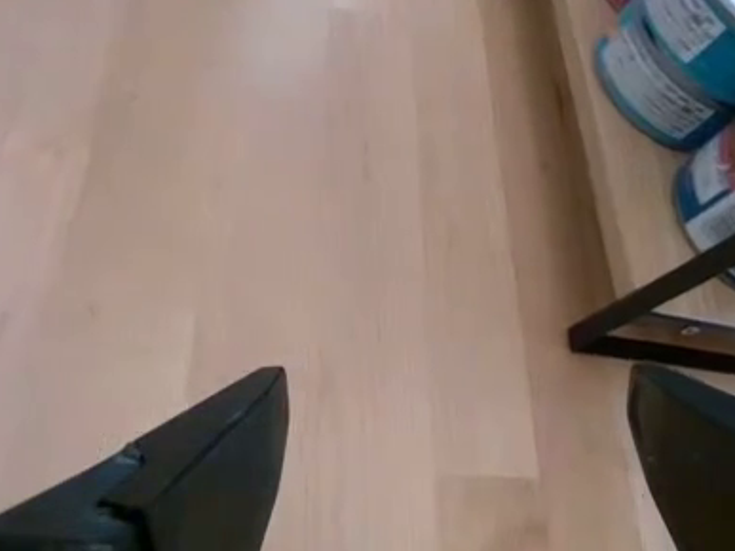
Prompt: Tell me which way, left or right, the TCP should go for the blue-labelled tin near <663, 105>. Tell me briefly.
Response: From what I can see, right.

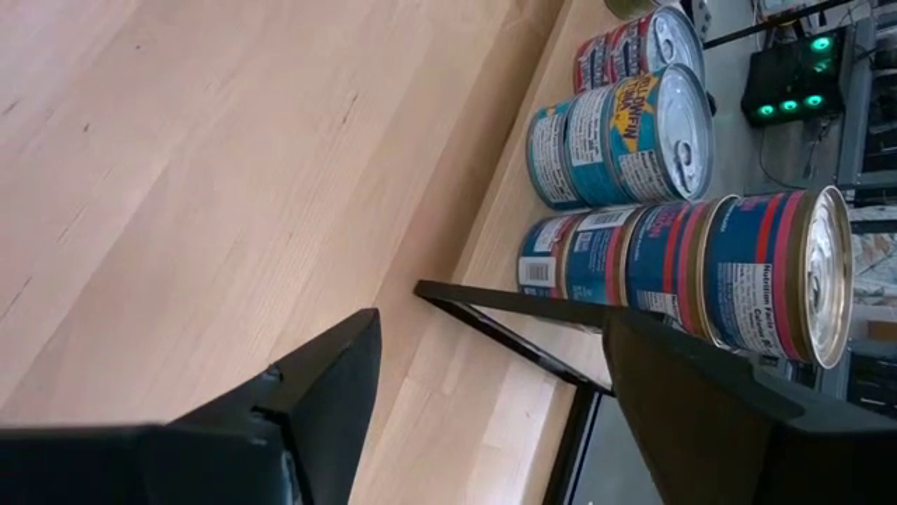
Prompt: Tell me which way, left or right, the TCP should go for the tin near <779, 274>. Tell me briefly.
Response: From what I can see, right.

